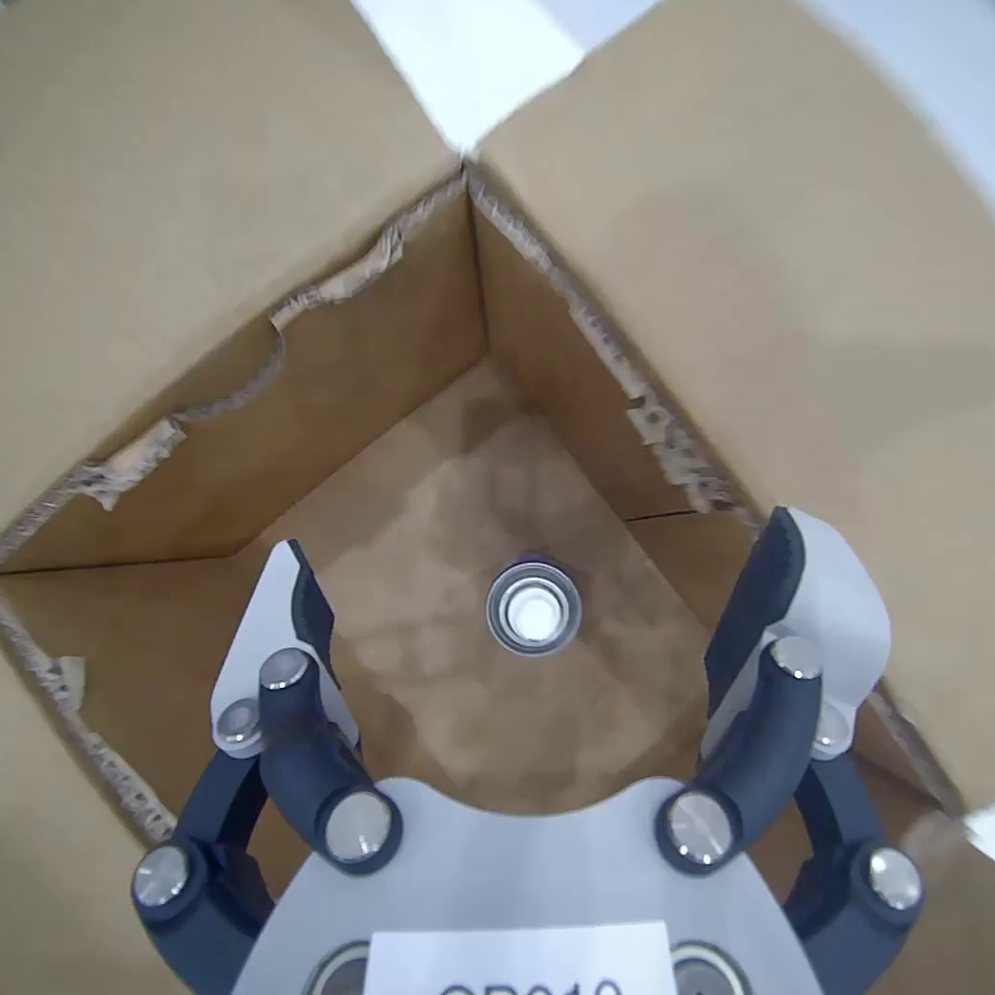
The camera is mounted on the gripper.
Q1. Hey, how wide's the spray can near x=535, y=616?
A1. 4.2 centimetres

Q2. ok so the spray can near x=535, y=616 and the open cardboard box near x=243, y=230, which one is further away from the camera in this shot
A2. the spray can

